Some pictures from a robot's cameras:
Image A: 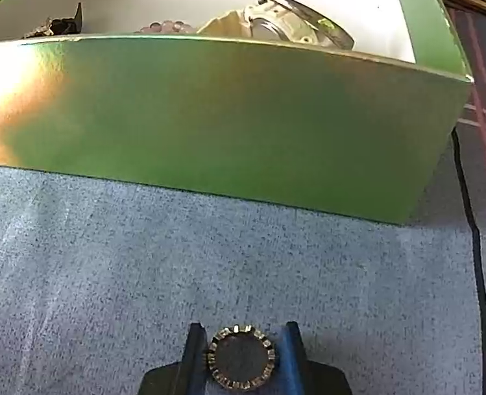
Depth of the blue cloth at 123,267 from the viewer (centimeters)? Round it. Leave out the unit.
15

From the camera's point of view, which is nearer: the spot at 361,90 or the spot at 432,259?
spot at 361,90

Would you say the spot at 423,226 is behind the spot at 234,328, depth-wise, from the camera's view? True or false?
true

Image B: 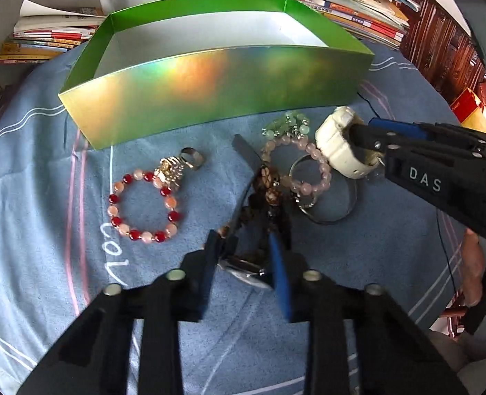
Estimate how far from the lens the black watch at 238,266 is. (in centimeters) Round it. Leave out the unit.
11

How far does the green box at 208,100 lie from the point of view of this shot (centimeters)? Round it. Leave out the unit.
16

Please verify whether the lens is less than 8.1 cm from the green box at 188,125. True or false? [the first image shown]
false

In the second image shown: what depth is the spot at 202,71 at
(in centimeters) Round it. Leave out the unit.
13

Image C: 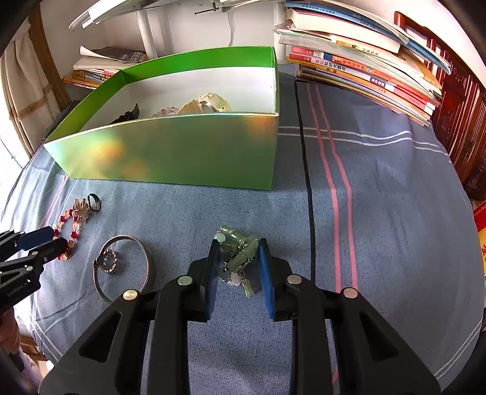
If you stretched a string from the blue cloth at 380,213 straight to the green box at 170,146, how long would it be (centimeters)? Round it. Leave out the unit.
18

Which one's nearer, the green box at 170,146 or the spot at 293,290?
spot at 293,290

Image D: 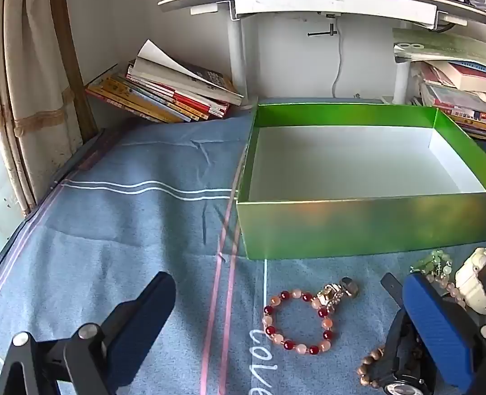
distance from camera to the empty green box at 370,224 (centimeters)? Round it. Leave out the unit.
22

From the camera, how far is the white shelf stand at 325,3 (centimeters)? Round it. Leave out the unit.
25

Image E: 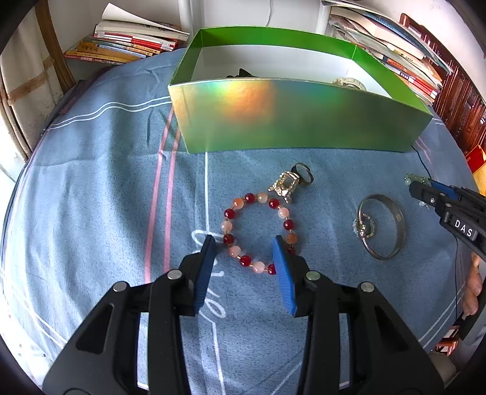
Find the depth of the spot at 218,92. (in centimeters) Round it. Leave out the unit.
11

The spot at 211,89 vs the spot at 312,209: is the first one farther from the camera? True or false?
false

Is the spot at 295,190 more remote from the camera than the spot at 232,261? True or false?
true

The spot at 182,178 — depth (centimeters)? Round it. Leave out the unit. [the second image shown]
16

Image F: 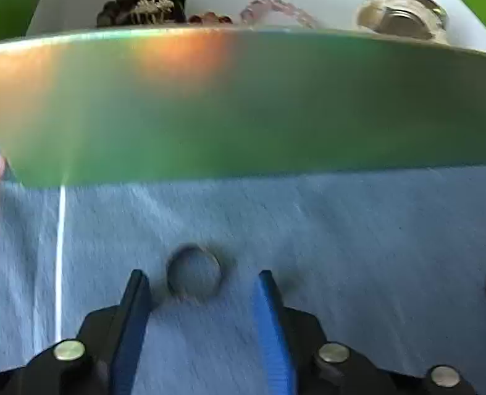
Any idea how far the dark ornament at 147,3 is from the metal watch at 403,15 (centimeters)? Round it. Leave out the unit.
15

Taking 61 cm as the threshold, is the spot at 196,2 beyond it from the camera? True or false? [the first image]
false

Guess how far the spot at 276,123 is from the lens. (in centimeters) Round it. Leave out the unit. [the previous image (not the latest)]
14

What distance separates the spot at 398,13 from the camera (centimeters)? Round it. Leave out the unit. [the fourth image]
23

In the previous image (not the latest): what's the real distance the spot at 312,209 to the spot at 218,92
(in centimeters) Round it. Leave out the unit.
11

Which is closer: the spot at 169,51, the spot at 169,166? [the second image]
spot at 169,166

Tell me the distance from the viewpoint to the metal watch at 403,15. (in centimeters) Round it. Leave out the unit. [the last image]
19

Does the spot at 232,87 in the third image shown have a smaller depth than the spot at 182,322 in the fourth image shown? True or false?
false

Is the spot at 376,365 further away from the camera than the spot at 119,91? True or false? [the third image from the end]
false

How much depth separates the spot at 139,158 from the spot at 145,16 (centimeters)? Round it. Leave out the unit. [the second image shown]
3

